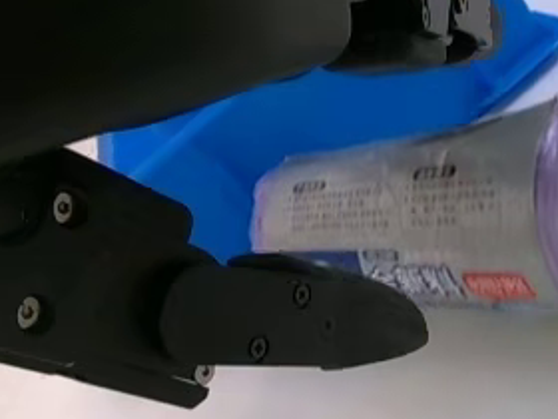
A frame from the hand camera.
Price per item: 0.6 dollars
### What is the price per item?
The price per item is 0.6 dollars.

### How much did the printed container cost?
Can't tell from the photo.

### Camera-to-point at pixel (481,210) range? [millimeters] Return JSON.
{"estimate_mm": 173}

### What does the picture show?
A black robotic gripper is next to a clear, cylindrical container with a printed label, with a blue plastic object behind it on a white surface.

